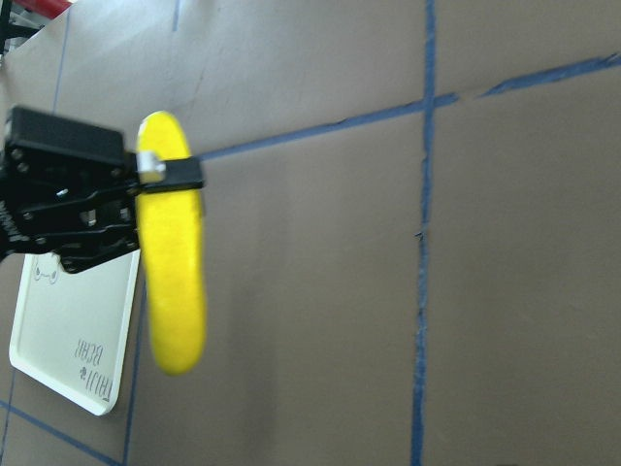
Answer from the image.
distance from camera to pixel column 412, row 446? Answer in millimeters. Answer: 350 millimeters.
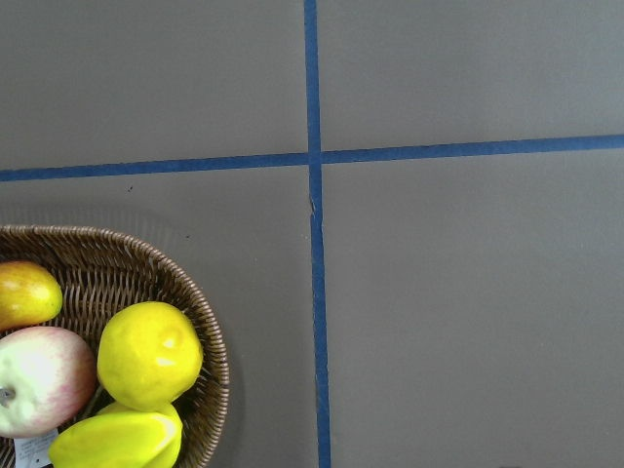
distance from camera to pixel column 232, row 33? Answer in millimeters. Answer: 374 millimeters.
